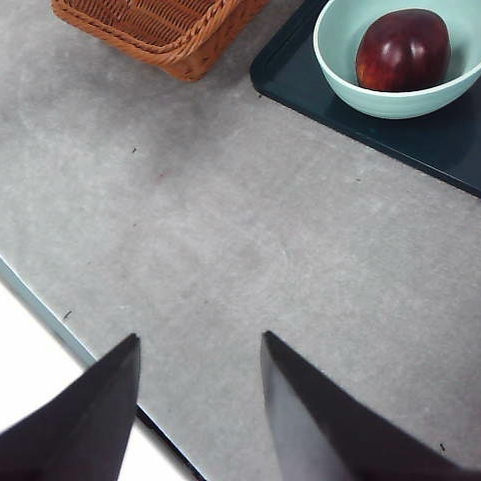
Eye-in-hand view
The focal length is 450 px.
Calculate the gripper-frame translation, excluding approach, that aligns the gripper with the teal bowl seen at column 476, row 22. right: 0.192 metres, up: 0.099 metres
Would you need to slide right to line up with the brown wicker basket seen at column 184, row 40? True or false? false
Looking at the image, how far left or right of the fingertips is the dark tray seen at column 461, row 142? right: 0.184 metres
Which way, up or down in the wrist camera picture, should the jaws move so they point straight at the dark tray? up
